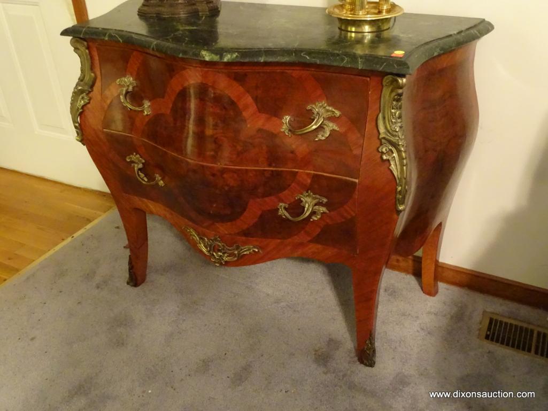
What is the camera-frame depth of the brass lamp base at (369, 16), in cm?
101.8
